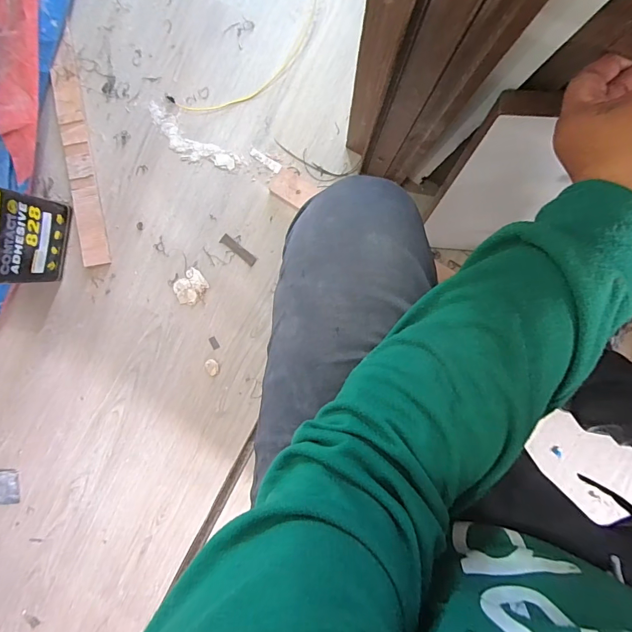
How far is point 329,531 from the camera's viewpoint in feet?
0.67

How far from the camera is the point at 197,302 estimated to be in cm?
79.7

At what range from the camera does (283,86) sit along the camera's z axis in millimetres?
746

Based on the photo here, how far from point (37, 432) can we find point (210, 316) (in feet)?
1.59

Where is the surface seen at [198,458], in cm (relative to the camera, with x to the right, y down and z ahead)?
(-24.7, 29.3, 83.8)

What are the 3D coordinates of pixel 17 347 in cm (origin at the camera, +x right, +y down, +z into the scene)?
(-67.0, 6.9, 84.6)

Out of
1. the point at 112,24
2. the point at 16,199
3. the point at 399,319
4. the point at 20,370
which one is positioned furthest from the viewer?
the point at 20,370

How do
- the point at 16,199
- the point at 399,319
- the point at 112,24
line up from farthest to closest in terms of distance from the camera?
the point at 112,24 → the point at 16,199 → the point at 399,319

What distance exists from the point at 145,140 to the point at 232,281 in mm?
345

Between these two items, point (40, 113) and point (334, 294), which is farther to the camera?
point (40, 113)

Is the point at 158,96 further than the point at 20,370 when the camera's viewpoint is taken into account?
No

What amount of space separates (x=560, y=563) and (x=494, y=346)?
0.14 meters

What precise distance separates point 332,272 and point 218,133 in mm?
600

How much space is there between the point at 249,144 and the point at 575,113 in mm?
598

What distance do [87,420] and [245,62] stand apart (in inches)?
32.30

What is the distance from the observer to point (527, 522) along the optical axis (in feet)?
1.12

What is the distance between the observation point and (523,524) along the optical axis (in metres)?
0.34

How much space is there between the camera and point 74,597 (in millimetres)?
904

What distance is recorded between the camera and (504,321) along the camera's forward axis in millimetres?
253

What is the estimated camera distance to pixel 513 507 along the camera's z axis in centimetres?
34.3

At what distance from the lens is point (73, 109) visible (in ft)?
2.46

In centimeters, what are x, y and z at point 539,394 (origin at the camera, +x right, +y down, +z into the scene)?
(13.3, 4.6, 25.9)

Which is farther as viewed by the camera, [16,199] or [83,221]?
[83,221]
